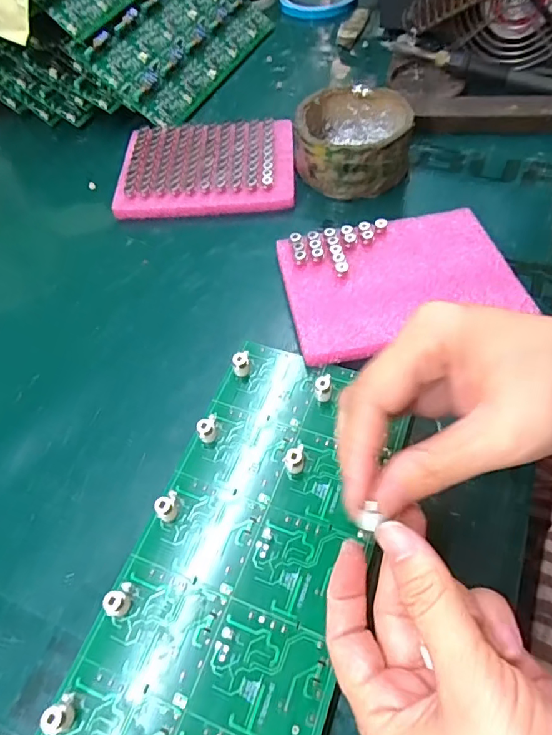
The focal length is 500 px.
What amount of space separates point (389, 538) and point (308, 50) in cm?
51.7

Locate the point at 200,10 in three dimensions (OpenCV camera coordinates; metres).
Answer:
(-0.076, -0.358, 0.499)

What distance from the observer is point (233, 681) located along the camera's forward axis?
20.9 centimetres

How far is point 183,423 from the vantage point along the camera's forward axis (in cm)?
28.9

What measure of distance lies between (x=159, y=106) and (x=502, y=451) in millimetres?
421

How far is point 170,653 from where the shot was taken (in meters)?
0.217

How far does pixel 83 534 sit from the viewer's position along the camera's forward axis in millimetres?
258

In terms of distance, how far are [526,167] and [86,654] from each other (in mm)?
438

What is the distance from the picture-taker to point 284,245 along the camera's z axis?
35.2 cm

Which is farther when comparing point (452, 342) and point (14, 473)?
point (14, 473)

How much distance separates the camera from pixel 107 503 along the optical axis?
0.873 ft

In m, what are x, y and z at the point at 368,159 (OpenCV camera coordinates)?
(0.067, -0.151, 0.362)

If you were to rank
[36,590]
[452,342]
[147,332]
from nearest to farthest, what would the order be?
[452,342] → [36,590] → [147,332]

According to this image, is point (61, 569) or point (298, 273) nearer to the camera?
point (61, 569)

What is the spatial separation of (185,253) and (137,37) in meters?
0.241

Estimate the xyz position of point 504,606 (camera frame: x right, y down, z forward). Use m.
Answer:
(0.086, 0.090, 0.186)

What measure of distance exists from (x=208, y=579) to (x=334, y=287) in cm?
19.1

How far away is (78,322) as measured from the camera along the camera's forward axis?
13.27 inches

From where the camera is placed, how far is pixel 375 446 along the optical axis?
0.617 feet

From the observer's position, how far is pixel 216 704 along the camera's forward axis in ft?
0.673

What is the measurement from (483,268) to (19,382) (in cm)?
30.4

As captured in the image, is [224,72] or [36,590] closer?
[36,590]

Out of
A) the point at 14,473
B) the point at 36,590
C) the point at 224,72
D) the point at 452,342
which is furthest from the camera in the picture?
the point at 224,72
